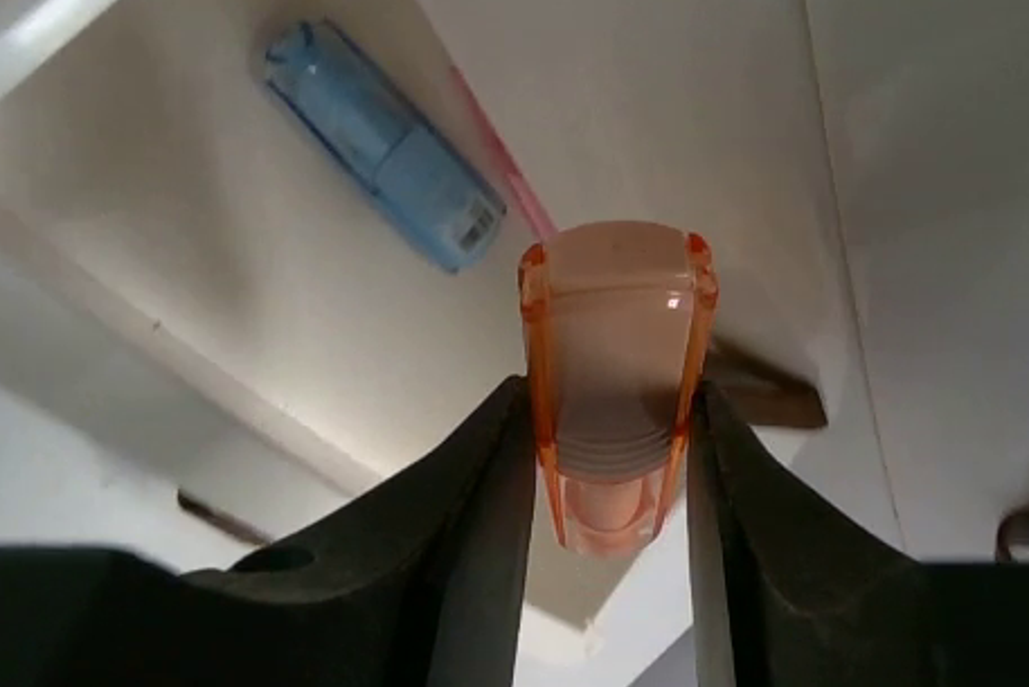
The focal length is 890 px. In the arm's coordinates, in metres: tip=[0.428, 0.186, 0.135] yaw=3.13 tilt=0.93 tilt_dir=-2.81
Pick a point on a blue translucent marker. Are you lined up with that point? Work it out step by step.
Blue translucent marker: at (361, 118)
Going straight down, the gripper lands at: (236, 185)
Offset right in the image ≈ 0.025 m
Offset up in the image ≈ 0.014 m
Image right, in the arm's axes = (cos(yaw), sin(yaw)) = (cos(3.13), sin(3.13)) = (-1.000, 0.012)
Image up, in the arm's axes = (-sin(yaw), cos(yaw)) = (-0.012, -1.000)
Move = offset right × image right + offset up × image up = 0.025 × (-1.000, 0.012) + 0.014 × (-0.012, -1.000) = (-0.025, -0.014) m
Goal = tip + move = (0.428, 0.186) + (-0.025, -0.014) = (0.403, 0.172) m
Length of the move = √((-0.025)² + (-0.014)²) = 0.029 m
Lined up (within 0.02 m)? 0.029 ≥ 0.02, so no
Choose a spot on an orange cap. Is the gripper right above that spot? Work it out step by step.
Orange cap: at (615, 293)
Going straight down, the gripper lands at: (236, 185)
Offset right in the image ≈ -0.015 m, after correcting for the viewing angle (in raw pixels, the point is right of the landing spot)
Offset up in the image ≈ 0.035 m, after correcting for the viewing angle (in raw pixels, the point is below the landing spot)
Image right, in the arm's axes = (cos(yaw), sin(yaw)) = (cos(3.13), sin(3.13)) = (-1.000, 0.012)
Image up, in the arm's axes = (-sin(yaw), cos(yaw)) = (-0.012, -1.000)
Move = offset right × image right + offset up × image up = -0.015 × (-1.000, 0.012) + 0.035 × (-0.012, -1.000) = (0.015, -0.035) m
Goal = tip + move = (0.428, 0.186) + (0.015, -0.035) = (0.443, 0.151) m
Length of the move = √(0.015² + (-0.035)²) = 0.038 m
Lined up (within 0.02 m)? 0.038 ≥ 0.02, so no
